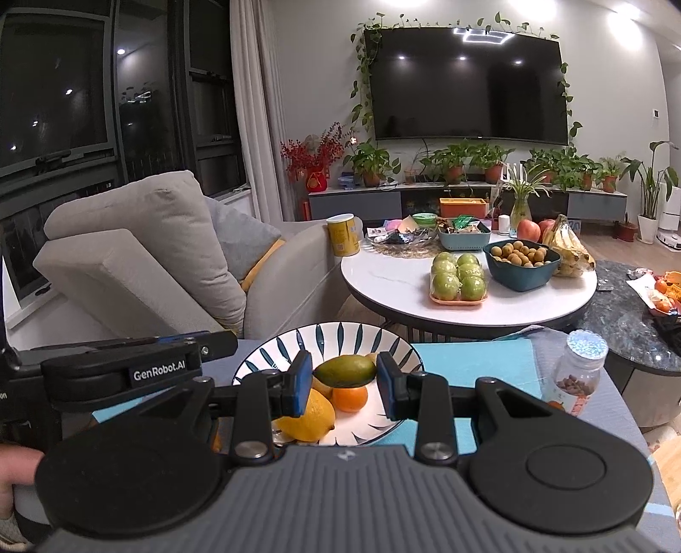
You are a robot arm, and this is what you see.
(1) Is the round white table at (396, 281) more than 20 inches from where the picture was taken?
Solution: yes
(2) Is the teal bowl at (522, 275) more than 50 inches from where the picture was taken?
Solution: no
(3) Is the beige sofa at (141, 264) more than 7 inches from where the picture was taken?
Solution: yes
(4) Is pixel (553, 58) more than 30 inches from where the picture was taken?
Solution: yes
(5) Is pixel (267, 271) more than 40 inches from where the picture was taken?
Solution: no
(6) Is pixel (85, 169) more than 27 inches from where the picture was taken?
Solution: yes
